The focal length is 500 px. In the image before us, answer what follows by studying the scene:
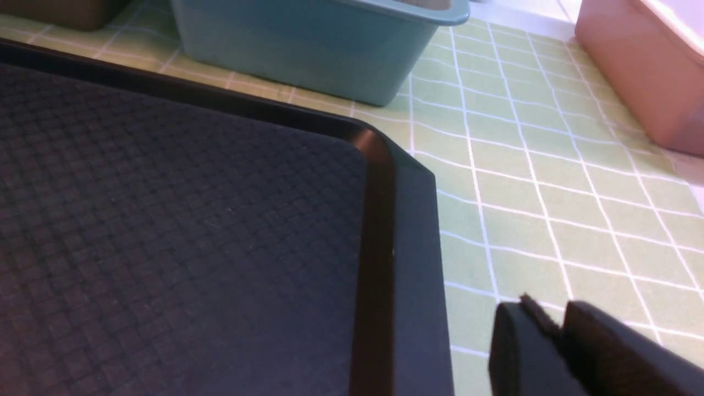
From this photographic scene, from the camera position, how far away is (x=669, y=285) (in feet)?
1.043

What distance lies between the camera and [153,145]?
0.306 metres

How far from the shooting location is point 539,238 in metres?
0.325

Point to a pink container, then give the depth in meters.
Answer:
(643,72), 0.461 meters

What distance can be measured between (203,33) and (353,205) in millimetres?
176

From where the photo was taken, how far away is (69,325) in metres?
0.215

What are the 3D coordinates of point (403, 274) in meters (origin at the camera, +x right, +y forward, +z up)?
(0.020, 0.241, -0.033)

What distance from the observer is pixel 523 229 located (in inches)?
12.91

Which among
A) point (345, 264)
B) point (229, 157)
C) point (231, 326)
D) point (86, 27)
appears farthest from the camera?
point (86, 27)

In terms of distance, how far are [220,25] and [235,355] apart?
0.241 meters

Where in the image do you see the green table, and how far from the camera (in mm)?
[522, 165], 383 mm

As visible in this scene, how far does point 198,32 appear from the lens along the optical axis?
36.3 centimetres

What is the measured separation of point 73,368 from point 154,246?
6.9 cm

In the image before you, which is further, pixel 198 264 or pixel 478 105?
pixel 478 105

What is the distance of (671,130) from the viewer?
437 mm

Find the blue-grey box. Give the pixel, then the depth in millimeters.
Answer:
[308,50], 363 millimeters

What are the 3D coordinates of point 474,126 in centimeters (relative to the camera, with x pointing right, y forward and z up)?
(9.2, 41.0, 6.6)

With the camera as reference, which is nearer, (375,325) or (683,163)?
(375,325)

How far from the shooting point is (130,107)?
1.073 ft

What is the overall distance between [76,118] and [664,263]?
388mm
